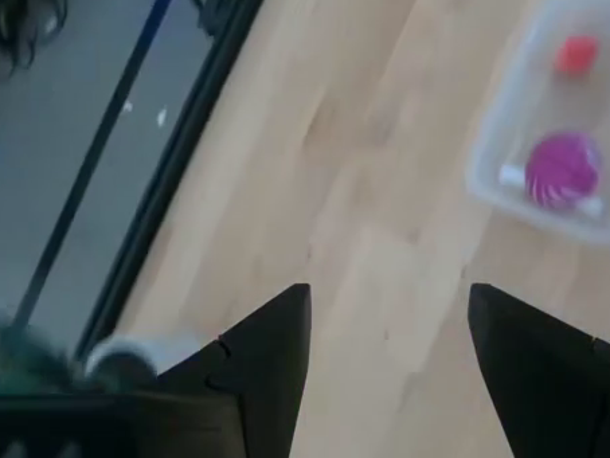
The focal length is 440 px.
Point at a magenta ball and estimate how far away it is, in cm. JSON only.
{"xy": [563, 165], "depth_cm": 30.2}
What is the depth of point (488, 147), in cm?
35.8
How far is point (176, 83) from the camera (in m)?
1.546
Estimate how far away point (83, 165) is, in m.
1.652
